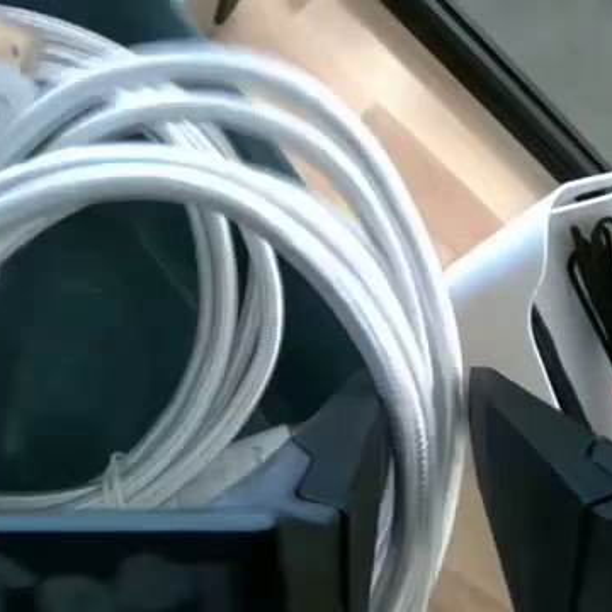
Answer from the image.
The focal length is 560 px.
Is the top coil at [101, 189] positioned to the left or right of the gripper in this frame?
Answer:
left
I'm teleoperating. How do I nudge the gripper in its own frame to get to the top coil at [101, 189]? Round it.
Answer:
left: 7 cm, up: 4 cm, forward: 2 cm
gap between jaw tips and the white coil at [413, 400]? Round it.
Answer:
1 cm
